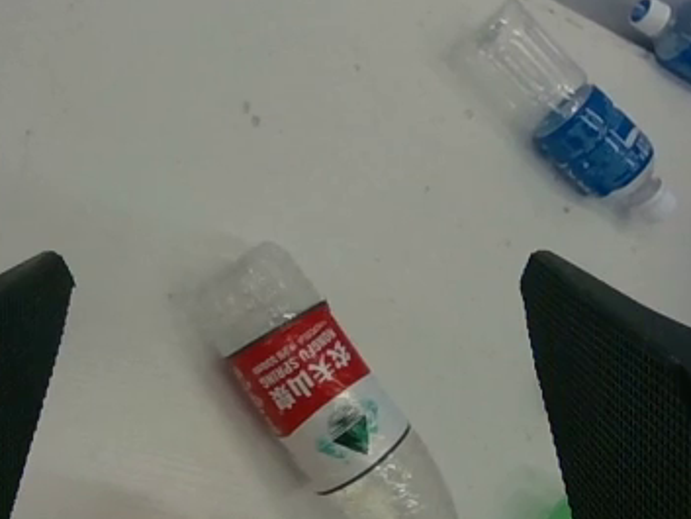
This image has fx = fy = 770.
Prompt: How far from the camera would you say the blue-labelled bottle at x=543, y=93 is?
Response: Approx. 0.578 m.

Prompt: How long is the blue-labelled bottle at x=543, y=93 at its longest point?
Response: Approx. 0.204 m.

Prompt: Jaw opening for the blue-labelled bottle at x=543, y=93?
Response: Approx. 0.066 m.

